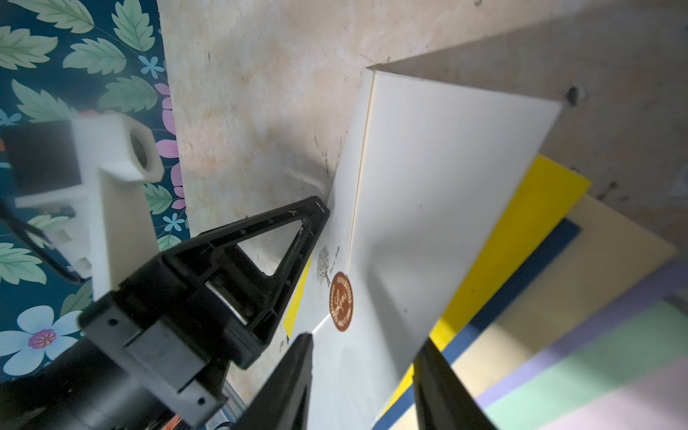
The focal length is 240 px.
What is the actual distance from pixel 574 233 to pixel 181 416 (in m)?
0.162

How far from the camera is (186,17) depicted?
28.8cm

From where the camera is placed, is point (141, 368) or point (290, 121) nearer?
point (141, 368)

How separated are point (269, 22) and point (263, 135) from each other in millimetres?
80

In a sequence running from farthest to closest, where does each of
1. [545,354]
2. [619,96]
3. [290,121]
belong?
1. [290,121]
2. [545,354]
3. [619,96]

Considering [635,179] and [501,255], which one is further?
[501,255]

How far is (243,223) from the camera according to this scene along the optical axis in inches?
5.10

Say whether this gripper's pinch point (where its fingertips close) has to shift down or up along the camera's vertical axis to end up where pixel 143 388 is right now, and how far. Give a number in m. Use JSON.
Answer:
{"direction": "down", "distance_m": 0.018}

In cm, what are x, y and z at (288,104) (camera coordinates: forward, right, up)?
(18.4, -5.1, 7.5)

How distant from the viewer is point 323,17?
15.0cm

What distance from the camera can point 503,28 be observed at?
92mm

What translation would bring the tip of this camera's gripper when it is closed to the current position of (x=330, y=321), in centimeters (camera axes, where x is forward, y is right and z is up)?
(6.0, -1.6, -1.7)

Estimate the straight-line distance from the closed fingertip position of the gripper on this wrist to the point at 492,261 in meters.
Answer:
0.067

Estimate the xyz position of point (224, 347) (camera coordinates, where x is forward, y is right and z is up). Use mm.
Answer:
(114, -62, -61)

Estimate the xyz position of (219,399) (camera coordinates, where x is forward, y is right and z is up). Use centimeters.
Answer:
(9.8, -5.6, -7.2)

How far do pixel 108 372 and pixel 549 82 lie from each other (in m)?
0.199

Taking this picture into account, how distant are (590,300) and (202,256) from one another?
16.4 cm

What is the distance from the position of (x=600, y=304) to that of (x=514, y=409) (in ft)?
0.194

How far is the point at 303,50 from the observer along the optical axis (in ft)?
0.543

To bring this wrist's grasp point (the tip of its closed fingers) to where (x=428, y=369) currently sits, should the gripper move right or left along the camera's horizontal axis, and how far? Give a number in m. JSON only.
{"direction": "right", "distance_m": 0.021}

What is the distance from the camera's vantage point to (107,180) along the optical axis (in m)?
0.115

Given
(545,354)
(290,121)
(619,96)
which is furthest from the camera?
(290,121)

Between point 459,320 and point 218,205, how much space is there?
0.296 meters

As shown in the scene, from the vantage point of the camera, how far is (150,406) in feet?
0.337

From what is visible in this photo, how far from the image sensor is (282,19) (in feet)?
0.577

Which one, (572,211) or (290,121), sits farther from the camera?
(290,121)

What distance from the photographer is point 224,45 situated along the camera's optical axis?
0.239m
